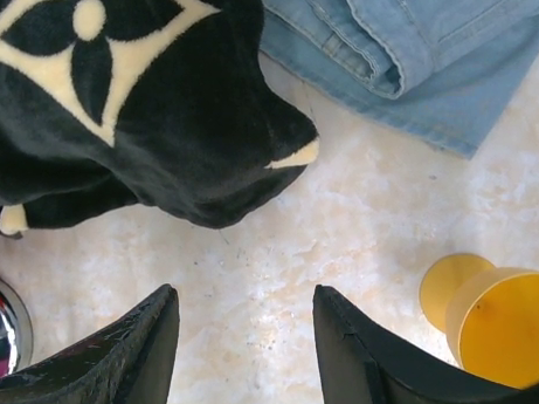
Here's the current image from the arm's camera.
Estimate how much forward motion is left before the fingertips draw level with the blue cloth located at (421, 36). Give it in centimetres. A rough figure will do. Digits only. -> 28
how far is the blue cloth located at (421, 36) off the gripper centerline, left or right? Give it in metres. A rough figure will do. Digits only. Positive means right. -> 0.14
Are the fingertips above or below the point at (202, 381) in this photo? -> above
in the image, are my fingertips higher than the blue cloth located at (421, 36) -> no
